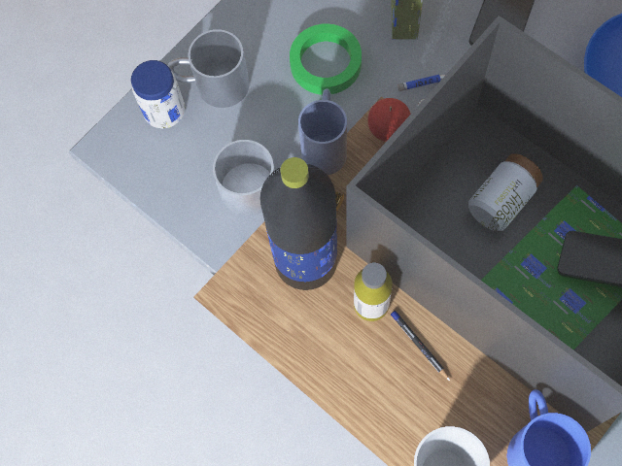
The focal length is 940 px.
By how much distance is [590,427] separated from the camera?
1.18 m

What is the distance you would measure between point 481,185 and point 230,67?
0.42 metres

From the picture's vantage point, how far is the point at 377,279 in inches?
45.44

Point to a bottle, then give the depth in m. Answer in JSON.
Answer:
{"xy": [372, 292], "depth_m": 1.173}

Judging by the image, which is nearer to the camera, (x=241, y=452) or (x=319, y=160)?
(x=319, y=160)

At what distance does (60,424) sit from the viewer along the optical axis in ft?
6.67

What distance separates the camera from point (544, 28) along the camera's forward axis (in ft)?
4.67

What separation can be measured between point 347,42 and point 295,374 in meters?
0.50

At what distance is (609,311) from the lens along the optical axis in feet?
4.07

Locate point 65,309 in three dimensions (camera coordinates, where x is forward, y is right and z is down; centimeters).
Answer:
(212.1, -55.4, 17.2)

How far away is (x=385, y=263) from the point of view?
1.25 meters

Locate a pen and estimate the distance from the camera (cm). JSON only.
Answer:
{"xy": [419, 344], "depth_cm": 125.4}

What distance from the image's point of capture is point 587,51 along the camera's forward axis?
4.428ft

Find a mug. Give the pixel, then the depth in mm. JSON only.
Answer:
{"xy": [216, 61], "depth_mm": 1413}

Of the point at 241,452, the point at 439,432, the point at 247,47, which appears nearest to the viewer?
the point at 439,432

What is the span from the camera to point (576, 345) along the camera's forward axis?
122.5 cm

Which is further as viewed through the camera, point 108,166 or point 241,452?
point 241,452

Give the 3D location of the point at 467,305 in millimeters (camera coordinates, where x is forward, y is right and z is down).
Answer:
(1141, 190, 88)

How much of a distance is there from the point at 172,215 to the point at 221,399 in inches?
31.44

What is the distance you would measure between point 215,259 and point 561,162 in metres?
0.51
